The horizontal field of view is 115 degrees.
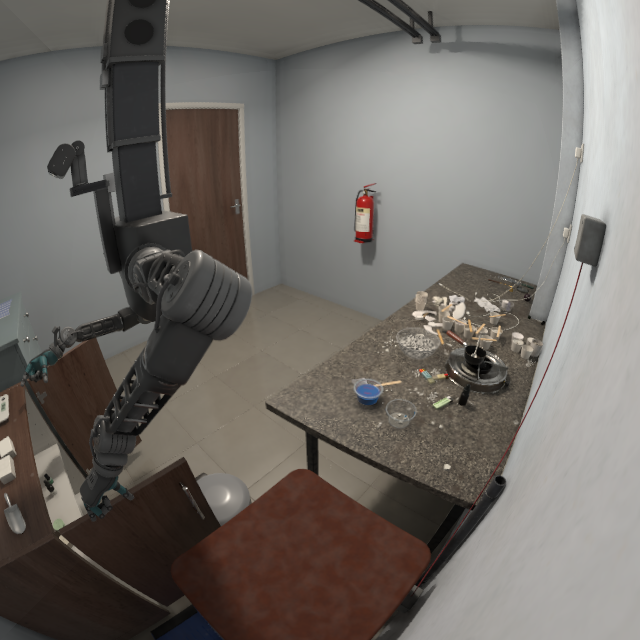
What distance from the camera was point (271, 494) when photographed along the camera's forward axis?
75.7 cm

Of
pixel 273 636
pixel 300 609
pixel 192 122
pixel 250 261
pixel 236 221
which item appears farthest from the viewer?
pixel 250 261

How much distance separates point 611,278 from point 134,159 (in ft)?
3.29

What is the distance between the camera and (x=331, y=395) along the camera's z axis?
3.291 ft

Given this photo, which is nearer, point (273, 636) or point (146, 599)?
point (273, 636)

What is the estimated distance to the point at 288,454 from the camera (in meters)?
1.65

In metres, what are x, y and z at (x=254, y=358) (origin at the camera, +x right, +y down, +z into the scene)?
(-0.512, 0.301, 2.453)

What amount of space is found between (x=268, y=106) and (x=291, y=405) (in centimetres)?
307.1

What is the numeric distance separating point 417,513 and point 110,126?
189.6 cm

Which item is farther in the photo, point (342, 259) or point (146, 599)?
point (342, 259)

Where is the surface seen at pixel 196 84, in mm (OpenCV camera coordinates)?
(-1076, -2052, 2112)

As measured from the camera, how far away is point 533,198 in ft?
5.60

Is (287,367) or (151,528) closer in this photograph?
(151,528)

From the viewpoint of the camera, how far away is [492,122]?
5.476ft

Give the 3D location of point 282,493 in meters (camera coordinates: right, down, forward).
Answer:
(-0.100, 0.461, 0.761)

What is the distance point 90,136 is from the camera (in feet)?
5.47

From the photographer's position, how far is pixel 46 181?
154.1 cm

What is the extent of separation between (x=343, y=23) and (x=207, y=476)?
9.761ft

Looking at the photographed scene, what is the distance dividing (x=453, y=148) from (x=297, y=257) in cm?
201.1

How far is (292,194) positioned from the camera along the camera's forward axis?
10.324ft

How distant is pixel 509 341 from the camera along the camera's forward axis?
1.27 meters

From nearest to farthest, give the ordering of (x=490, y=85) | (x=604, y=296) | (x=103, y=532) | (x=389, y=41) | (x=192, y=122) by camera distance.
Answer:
(x=604, y=296) → (x=103, y=532) → (x=490, y=85) → (x=389, y=41) → (x=192, y=122)

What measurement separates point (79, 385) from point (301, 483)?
111.6 cm
